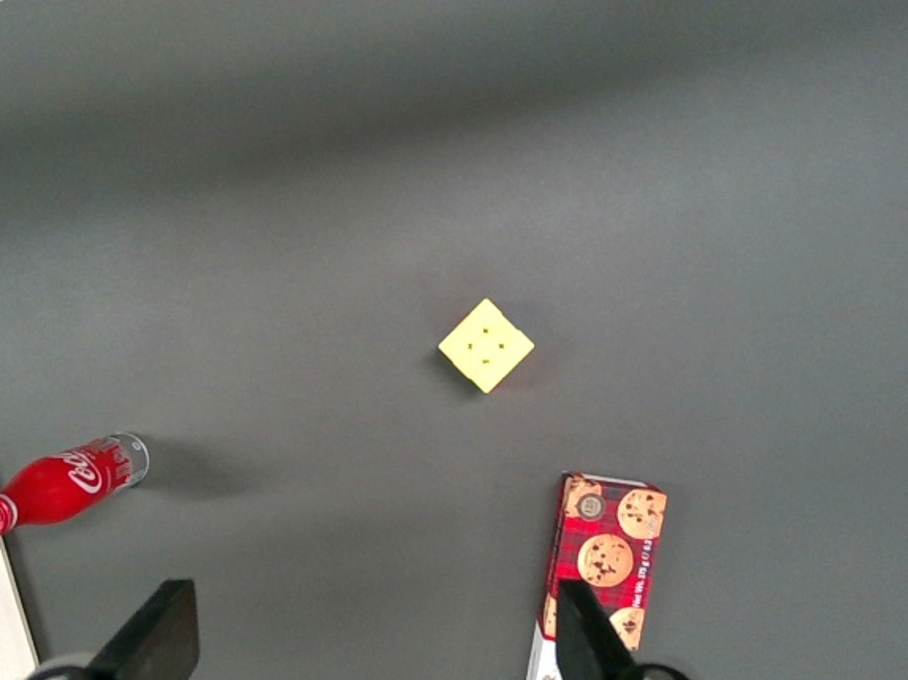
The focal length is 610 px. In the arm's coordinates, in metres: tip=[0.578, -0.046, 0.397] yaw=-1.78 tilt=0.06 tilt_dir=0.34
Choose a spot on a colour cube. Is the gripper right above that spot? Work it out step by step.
Colour cube: pixel (487, 344)
Where the gripper would land: (415, 405)
Error right in the picture ≈ 0.062 m
Error up in the picture ≈ 0.055 m
Picture right, in the arm's axes = (cos(yaw), sin(yaw)) = (cos(-1.78), sin(-1.78)) = (-0.208, -0.978)
Picture up, in the arm's axes = (-sin(yaw), cos(yaw)) = (0.978, -0.208)
Move = error right × picture right + error up × picture up = 0.062 × (-0.208, -0.978) + 0.055 × (0.978, -0.208) = (0.041, -0.072) m
New position = tip + move = (0.578, -0.046) + (0.041, -0.072) = (0.619, -0.118) m
Length of the move = √(0.041² + (-0.072)²) = 0.083 m
Lined up (within 0.02 m)? 0.083 ≥ 0.02, so no
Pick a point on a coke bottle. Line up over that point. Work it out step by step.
Coke bottle: pixel (54, 492)
Where the gripper would land: (415, 405)
Error right in the picture ≈ -0.265 m
Error up in the picture ≈ -0.045 m
Picture right, in the arm's axes = (cos(yaw), sin(yaw)) = (cos(-1.78), sin(-1.78)) = (-0.208, -0.978)
Picture up, in the arm's axes = (-sin(yaw), cos(yaw)) = (0.978, -0.208)
Move = error right × picture right + error up × picture up = -0.265 × (-0.208, -0.978) + (-0.045) × (0.978, -0.208) = (0.011, 0.269) m
New position = tip + move = (0.578, -0.046) + (0.011, 0.269) = (0.589, 0.223) m
Length of the move = √(0.011² + 0.269²) = 0.269 m
Lined up already (within 0.02 m)? 0.269 ≥ 0.02, so no
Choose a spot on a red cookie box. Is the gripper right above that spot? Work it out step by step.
Red cookie box: pixel (606, 558)
Where the gripper would land: (415, 405)
Error right in the picture ≈ 0.163 m
Error up in the picture ≈ -0.133 m
Picture right, in the arm's axes = (cos(yaw), sin(yaw)) = (cos(-1.78), sin(-1.78)) = (-0.208, -0.978)
Picture up, in the arm's axes = (-sin(yaw), cos(yaw)) = (0.978, -0.208)
Move = error right × picture right + error up × picture up = 0.163 × (-0.208, -0.978) + (-0.133) × (0.978, -0.208) = (-0.164, -0.132) m
New position = tip + move = (0.578, -0.046) + (-0.164, -0.132) = (0.414, -0.178) m
Length of the move = √((-0.164)² + (-0.132)²) = 0.211 m
Lined up (within 0.02 m)? 0.211 ≥ 0.02, so no
